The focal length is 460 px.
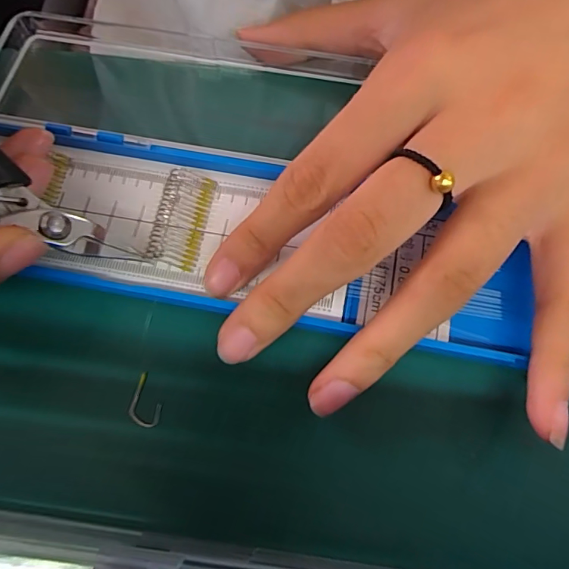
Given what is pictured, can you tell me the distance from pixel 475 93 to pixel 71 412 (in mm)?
146

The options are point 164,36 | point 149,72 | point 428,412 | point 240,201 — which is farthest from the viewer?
point 149,72

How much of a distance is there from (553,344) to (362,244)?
2.40 inches

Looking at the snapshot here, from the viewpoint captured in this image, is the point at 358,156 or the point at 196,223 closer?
the point at 358,156

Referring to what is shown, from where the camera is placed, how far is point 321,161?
0.436 ft

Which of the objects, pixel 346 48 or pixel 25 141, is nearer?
pixel 25 141

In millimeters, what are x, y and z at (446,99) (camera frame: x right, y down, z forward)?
(42, -48, 120)

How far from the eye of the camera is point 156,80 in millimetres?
257

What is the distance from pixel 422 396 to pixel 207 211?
9.5cm

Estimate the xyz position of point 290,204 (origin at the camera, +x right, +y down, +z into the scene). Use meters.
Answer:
(0.002, -0.024, 0.138)

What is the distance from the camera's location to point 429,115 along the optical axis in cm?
12.2

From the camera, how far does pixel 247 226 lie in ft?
0.48

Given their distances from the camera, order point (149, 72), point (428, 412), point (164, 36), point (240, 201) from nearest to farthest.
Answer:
point (428, 412)
point (240, 201)
point (164, 36)
point (149, 72)

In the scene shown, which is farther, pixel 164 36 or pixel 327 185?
pixel 164 36

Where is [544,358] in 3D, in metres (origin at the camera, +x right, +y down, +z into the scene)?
(0.073, 0.020, 0.128)

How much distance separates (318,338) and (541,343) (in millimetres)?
65

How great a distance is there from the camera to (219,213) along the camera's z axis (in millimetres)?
163

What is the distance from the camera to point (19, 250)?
12.3 centimetres

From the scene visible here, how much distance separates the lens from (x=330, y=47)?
17.7 cm

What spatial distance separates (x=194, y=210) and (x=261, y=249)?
0.111 ft

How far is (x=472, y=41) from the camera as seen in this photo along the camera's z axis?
119 millimetres

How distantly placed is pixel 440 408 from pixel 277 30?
0.15 meters

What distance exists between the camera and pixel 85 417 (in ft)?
0.46
